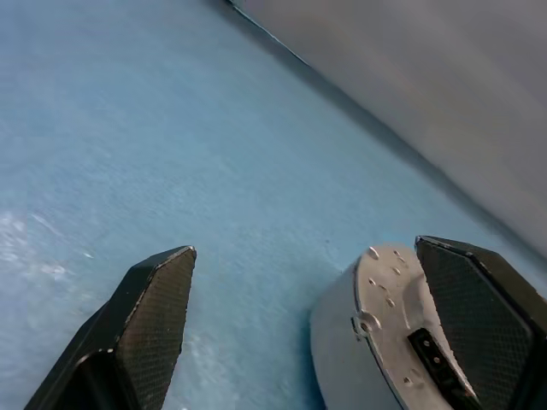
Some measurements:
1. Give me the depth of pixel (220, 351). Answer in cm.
The camera is 11 centimetres from pixel (220, 351).
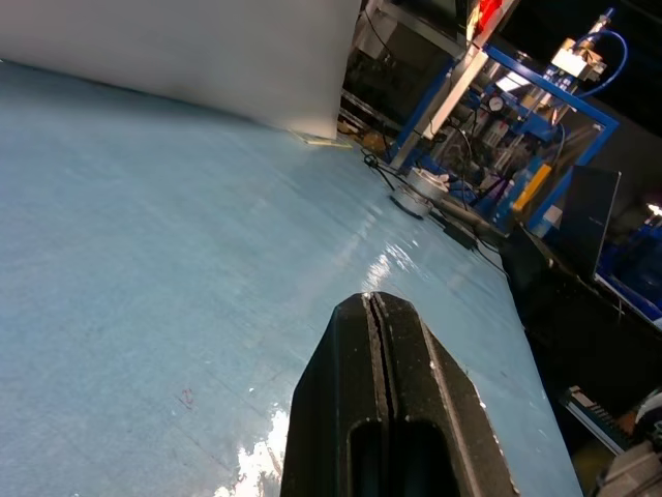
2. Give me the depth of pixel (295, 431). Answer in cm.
The camera is 7 centimetres from pixel (295, 431).
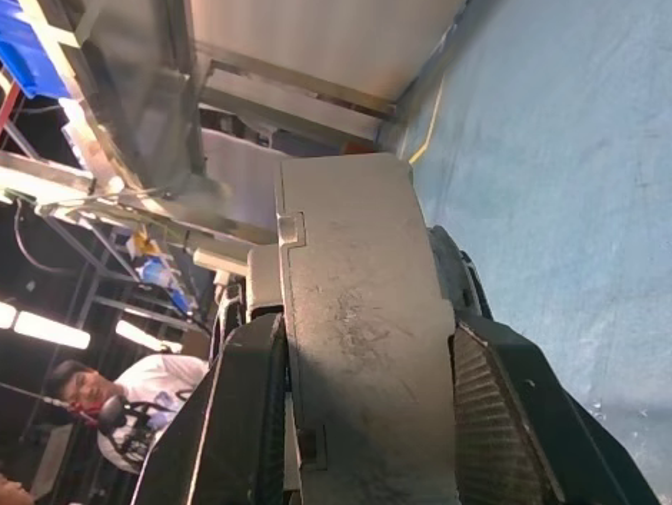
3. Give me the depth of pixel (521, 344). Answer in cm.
The camera is 8 centimetres from pixel (521, 344).
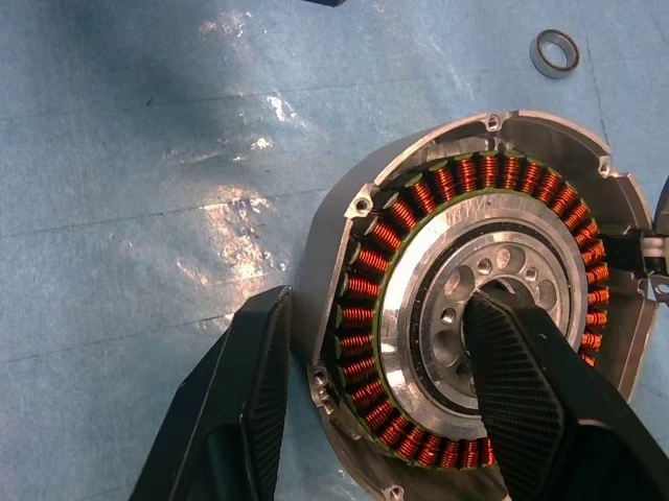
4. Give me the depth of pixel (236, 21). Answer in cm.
The camera is 14 centimetres from pixel (236, 21).
